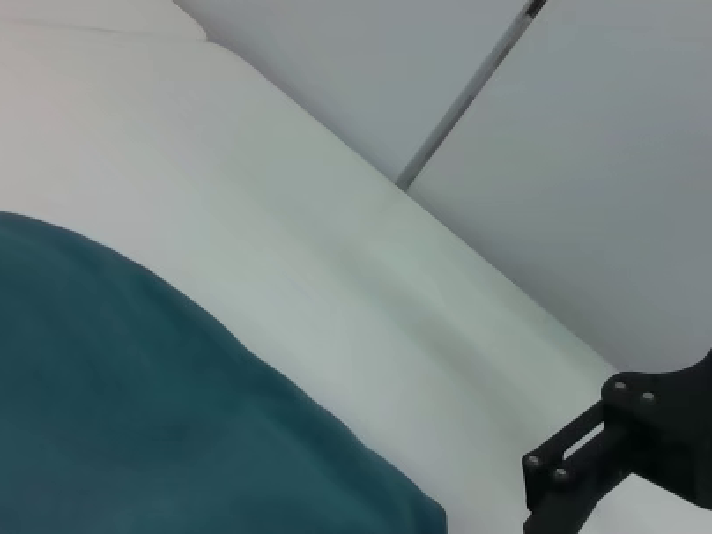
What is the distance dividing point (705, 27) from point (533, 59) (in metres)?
0.119

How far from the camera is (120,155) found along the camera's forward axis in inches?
21.91

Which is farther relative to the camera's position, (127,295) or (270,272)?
(270,272)

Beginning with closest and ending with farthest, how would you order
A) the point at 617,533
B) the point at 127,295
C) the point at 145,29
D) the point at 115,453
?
the point at 115,453, the point at 127,295, the point at 617,533, the point at 145,29

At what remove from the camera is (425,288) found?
0.676 metres

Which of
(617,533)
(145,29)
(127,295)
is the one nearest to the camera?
(127,295)

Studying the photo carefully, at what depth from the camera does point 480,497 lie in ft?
1.606

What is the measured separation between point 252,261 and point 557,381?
9.36 inches

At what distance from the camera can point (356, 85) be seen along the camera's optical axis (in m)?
0.829

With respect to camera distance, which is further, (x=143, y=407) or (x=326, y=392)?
(x=326, y=392)

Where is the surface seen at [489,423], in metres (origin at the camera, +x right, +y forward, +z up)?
(0.070, 0.562, -0.083)

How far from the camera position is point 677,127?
754 millimetres

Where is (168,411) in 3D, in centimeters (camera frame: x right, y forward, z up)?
(-6.8, 38.9, -5.2)

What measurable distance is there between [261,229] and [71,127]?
0.113 metres

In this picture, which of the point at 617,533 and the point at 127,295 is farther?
the point at 617,533

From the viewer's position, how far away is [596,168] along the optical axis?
779 millimetres

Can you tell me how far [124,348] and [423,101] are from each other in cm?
45.8

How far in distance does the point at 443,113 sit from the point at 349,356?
0.332 m

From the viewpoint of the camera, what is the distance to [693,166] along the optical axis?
0.756 metres

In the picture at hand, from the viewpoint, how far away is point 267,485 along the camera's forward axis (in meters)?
0.386

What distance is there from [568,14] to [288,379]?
0.428 m

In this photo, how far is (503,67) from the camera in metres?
0.788

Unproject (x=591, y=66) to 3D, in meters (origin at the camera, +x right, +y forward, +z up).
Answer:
(0.167, 0.765, 0.143)
